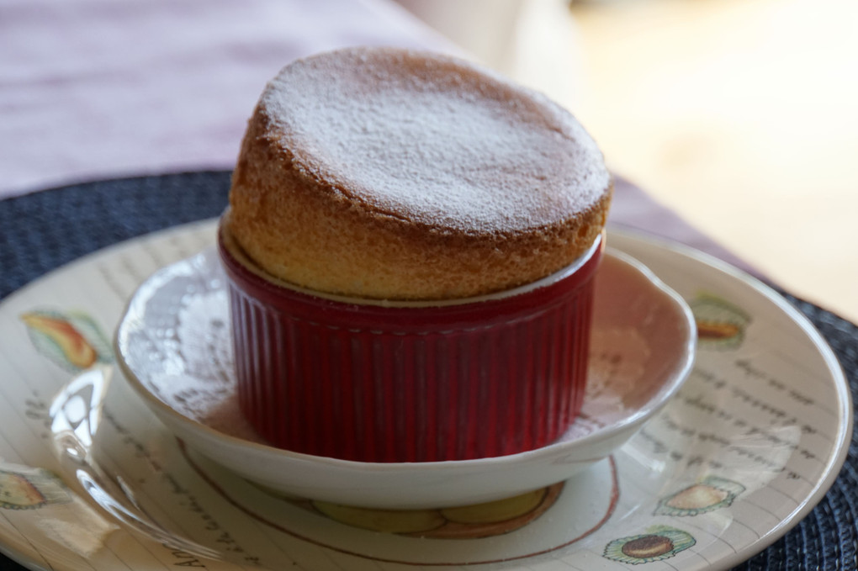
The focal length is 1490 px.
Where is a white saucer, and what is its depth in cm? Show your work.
Location: (219, 430)
Edge pixels: (133, 387), (674, 391)
Size in the image = sqrt((674 - 133)**2 + (391 - 387)**2) = 541 px
True size ~ 14.0 cm
Depth = focal length * true size / size in the image = 1490 * 14.0 / 541 = 38.6 cm
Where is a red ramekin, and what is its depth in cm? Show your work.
Location: (411, 365)
Edge pixels: (236, 365), (586, 367)
Size in the image = sqrt((586 - 236)**2 + (367 - 365)**2) = 350 px
True size ~ 8.4 cm
Depth = focal length * true size / size in the image = 1490 * 8.4 / 350 = 35.8 cm
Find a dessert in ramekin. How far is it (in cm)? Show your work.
Location: (411, 261)
Edge pixels: (397, 51), (421, 459)
Size in the image = sqrt((421 - 397)**2 + (459 - 51)**2) = 409 px
True size ~ 9.7 cm
Depth = focal length * true size / size in the image = 1490 * 9.7 / 409 = 35.3 cm
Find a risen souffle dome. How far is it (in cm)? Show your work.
Location: (414, 178)
Edge pixels: (239, 168), (609, 192)
Size in the image = sqrt((609 - 239)**2 + (192 - 168)**2) = 371 px
True size ~ 8.8 cm
Depth = focal length * true size / size in the image = 1490 * 8.8 / 371 = 35.3 cm
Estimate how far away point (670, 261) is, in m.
0.440
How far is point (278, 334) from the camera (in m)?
0.357
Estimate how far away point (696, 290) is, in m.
0.429
